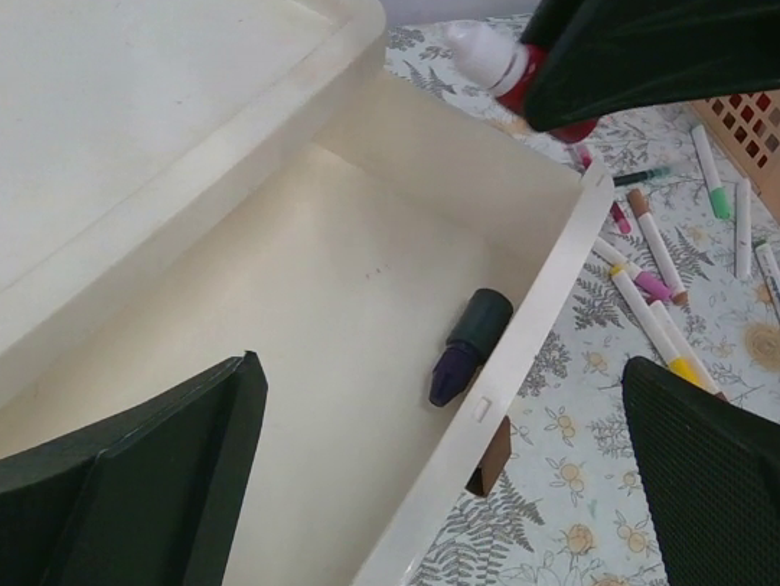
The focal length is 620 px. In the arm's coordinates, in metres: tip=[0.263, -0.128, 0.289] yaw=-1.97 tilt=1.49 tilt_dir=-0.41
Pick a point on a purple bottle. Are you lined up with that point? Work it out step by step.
Purple bottle: at (482, 325)
Spot straight below the gripper: (400, 504)
Offset right in the picture: about 0.032 m
Offset up in the picture: about 0.073 m
Picture right, in the arm's axes = (cos(yaw), sin(yaw)) = (cos(-1.97), sin(-1.97)) = (-0.389, -0.921)
Picture up, in the arm's axes = (-sin(yaw), cos(yaw)) = (0.921, -0.389)
Move = offset right * picture right + offset up * picture up = 0.032 * (-0.389, -0.921) + 0.073 * (0.921, -0.389) = (0.055, -0.058) m
Target = tip + move = (0.263, -0.128) + (0.055, -0.058) = (0.318, -0.186) m
Distance to move = sqrt(0.055^2 + (-0.058)^2) = 0.080 m
Lined up (within 0.02 m)? 0.080 >= 0.02, so no
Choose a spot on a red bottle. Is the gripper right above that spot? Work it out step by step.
Red bottle: at (498, 61)
Spot straight below the gripper: (400, 504)
Offset right in the picture: about 0.014 m
Offset up in the picture: about 0.090 m
Picture right, in the arm's axes = (cos(yaw), sin(yaw)) = (cos(-1.97), sin(-1.97)) = (-0.389, -0.921)
Picture up, in the arm's axes = (-sin(yaw), cos(yaw)) = (0.921, -0.389)
Move = offset right * picture right + offset up * picture up = 0.014 * (-0.389, -0.921) + 0.090 * (0.921, -0.389) = (0.077, -0.048) m
Target = tip + move = (0.263, -0.128) + (0.077, -0.048) = (0.340, -0.176) m
Distance to move = sqrt(0.077^2 + (-0.048)^2) = 0.091 m
Lined up (within 0.02 m)? 0.091 >= 0.02, so no
